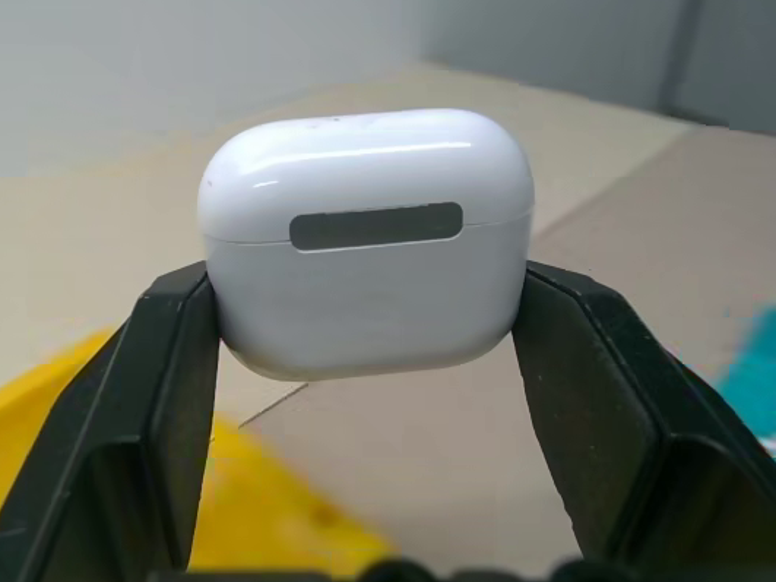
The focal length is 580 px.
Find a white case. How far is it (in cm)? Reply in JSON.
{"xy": [427, 184], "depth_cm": 7.8}
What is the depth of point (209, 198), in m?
0.081
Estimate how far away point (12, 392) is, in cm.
20.5
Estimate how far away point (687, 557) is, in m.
0.061
